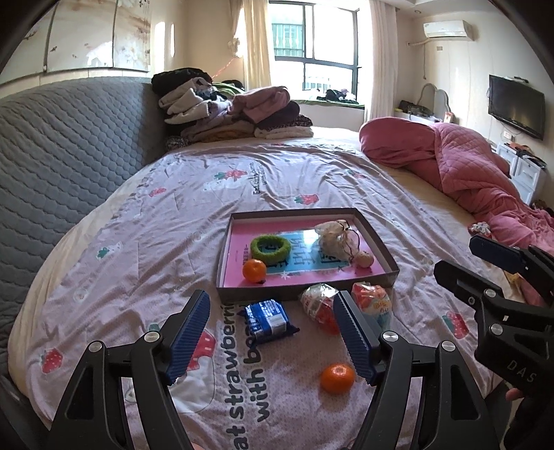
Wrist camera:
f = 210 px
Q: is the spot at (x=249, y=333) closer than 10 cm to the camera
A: no
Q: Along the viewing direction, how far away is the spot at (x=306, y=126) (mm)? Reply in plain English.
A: The spot at (x=306, y=126) lies at roughly 1273 mm from the camera.
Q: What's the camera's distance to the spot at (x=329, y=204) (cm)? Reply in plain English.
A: In this image, the depth of the spot at (x=329, y=204) is roughly 56.6 cm.
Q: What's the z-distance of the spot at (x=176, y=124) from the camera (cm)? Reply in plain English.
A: The camera is separated from the spot at (x=176, y=124) by 116.8 cm.
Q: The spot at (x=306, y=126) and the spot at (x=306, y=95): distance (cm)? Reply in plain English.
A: In the real scene, the spot at (x=306, y=126) and the spot at (x=306, y=95) are separated by 189.3 cm, point to point.
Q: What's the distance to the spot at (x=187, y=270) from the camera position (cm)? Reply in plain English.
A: From the viewpoint of this photo, the spot at (x=187, y=270) is 37.0 cm away.
